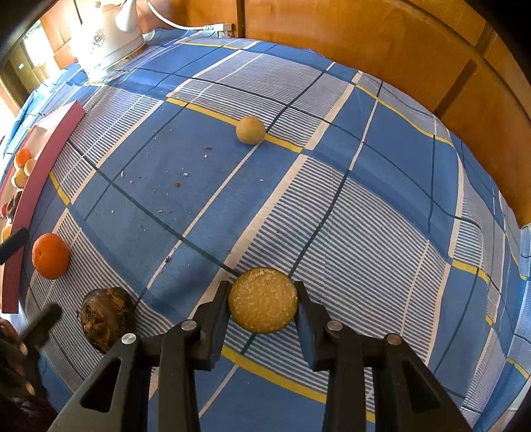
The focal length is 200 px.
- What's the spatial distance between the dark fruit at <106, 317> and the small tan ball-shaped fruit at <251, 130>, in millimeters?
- 166 millimeters
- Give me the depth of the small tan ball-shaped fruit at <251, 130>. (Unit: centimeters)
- 14.5 centimeters
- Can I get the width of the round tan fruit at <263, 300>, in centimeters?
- 3.5 centimeters
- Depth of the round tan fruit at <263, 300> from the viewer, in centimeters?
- 9.8 centimeters
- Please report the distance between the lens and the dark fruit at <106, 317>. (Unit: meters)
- 0.089 meters
